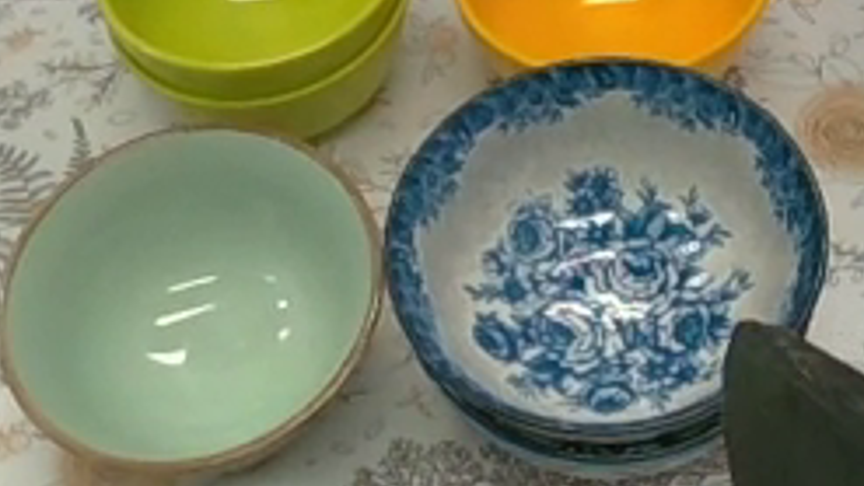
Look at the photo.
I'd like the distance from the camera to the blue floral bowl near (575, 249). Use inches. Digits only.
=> 16.7
